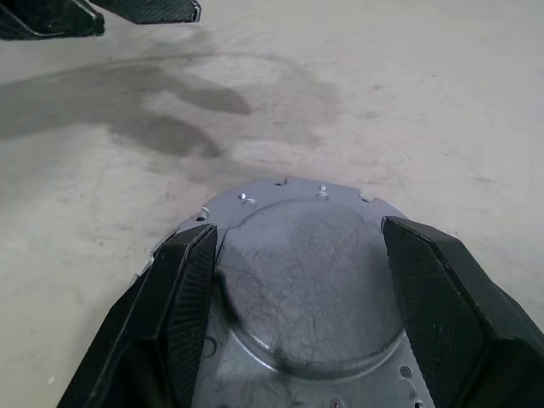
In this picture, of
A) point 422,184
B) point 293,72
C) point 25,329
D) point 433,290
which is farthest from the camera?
point 293,72

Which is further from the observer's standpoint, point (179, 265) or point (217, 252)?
point (217, 252)

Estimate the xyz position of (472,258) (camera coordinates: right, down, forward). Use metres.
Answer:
(0.044, 0.012, 0.071)

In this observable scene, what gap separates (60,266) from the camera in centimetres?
11.5

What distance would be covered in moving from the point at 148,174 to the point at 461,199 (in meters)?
0.140

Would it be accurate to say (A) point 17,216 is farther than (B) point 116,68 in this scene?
No

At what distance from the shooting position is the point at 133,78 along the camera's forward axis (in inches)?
7.80

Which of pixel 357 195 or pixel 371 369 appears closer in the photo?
pixel 371 369

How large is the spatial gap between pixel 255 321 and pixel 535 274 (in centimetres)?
10.9

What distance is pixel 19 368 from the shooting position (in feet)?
0.306

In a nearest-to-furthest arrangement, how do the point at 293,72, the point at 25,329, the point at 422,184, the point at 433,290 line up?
the point at 433,290
the point at 25,329
the point at 422,184
the point at 293,72

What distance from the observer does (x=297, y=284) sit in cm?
9.7

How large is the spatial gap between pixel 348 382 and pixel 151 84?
18.3 cm

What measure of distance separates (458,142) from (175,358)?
0.571ft

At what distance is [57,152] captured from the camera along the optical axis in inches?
6.06

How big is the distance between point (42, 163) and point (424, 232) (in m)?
0.157

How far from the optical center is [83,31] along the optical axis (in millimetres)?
101

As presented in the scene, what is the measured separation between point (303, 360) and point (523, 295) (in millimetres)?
91

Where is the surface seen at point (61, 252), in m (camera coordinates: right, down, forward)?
(-0.074, 0.017, 0.119)

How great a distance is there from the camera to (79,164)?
15.0 cm

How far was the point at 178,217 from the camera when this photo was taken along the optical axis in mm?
133

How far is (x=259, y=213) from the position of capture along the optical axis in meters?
0.114

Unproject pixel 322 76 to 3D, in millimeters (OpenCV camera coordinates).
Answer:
(35, -80, 212)
